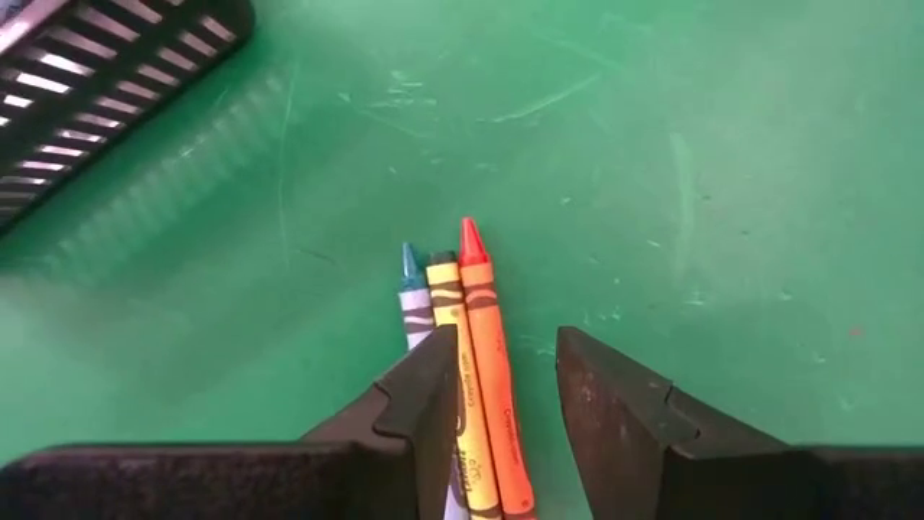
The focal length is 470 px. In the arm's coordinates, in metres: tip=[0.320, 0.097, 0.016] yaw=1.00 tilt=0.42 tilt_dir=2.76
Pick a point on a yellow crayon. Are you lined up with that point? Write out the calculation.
Yellow crayon: at (449, 295)
Spot straight below the gripper: (509, 339)
Offset right in the picture ≈ -0.016 m
Offset up in the picture ≈ 0.012 m
Picture right, in the arm's axes = (cos(yaw), sin(yaw)) = (cos(1.00), sin(1.00)) = (0.540, 0.841)
Picture up, in the arm's axes = (-sin(yaw), cos(yaw)) = (-0.841, 0.540)
Move = offset right × picture right + offset up × picture up = -0.016 × (0.540, 0.841) + 0.012 × (-0.841, 0.540) = (-0.019, -0.007) m
New position = tip + move = (0.320, 0.097) + (-0.019, -0.007) = (0.301, 0.090) m
Distance to move = √((-0.019)² + (-0.007)²) = 0.02025 m
Lined up (within 0.02 m)? 0.02025 ≥ 0.02, so no
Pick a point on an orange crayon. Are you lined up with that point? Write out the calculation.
Orange crayon: at (488, 340)
Spot straight below the gripper: (509, 339)
Offset right in the picture ≈ -0.006 m
Offset up in the picture ≈ 0.000 m
Picture right, in the arm's axes = (cos(yaw), sin(yaw)) = (cos(1.00), sin(1.00)) = (0.540, 0.841)
Picture up, in the arm's axes = (-sin(yaw), cos(yaw)) = (-0.841, 0.540)
Move = offset right × picture right + offset up × picture up = -0.006 × (0.540, 0.841) + 0.000 × (-0.841, 0.540) = (-0.003, -0.005) m
New position = tip + move = (0.320, 0.097) + (-0.003, -0.005) = (0.317, 0.092) m
Distance to move = √((-0.003)² + (-0.005)²) = 0.006 m
Lined up (within 0.02 m)? 0.006 < 0.02, so yes
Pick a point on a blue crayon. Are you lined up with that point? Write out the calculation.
Blue crayon: at (415, 289)
Spot straight below the gripper: (509, 339)
Offset right in the picture ≈ -0.025 m
Offset up in the picture ≈ 0.013 m
Picture right, in the arm's axes = (cos(yaw), sin(yaw)) = (cos(1.00), sin(1.00)) = (0.540, 0.841)
Picture up, in the arm's axes = (-sin(yaw), cos(yaw)) = (-0.841, 0.540)
Move = offset right × picture right + offset up × picture up = -0.025 × (0.540, 0.841) + 0.013 × (-0.841, 0.540) = (-0.024, -0.014) m
New position = tip + move = (0.320, 0.097) + (-0.024, -0.014) = (0.296, 0.083) m
Distance to move = √((-0.024)² + (-0.014)²) = 0.028 m
Lined up (within 0.02 m)? 0.028 ≥ 0.02, so no
